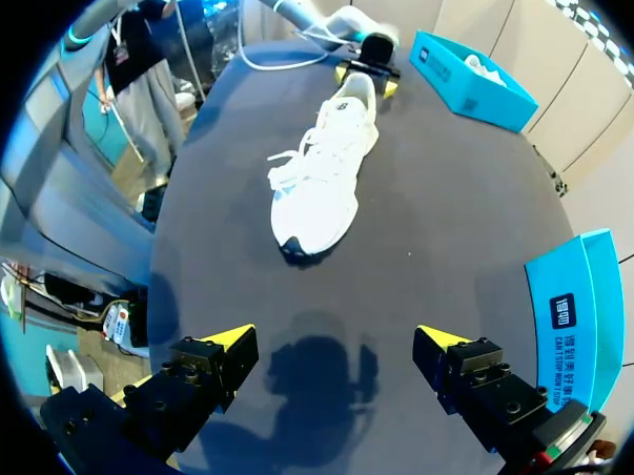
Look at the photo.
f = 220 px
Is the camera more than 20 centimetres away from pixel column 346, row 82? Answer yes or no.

yes

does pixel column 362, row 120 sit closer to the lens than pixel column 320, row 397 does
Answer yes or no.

no

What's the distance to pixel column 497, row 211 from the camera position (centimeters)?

approx. 31.0 centimetres

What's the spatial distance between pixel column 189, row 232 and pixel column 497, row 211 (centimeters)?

approx. 53.6 centimetres

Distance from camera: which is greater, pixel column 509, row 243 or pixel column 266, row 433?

pixel column 509, row 243

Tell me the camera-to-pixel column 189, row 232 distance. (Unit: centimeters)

approx. 30.5 centimetres

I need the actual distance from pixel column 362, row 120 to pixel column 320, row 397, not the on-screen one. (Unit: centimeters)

approx. 36.9 centimetres

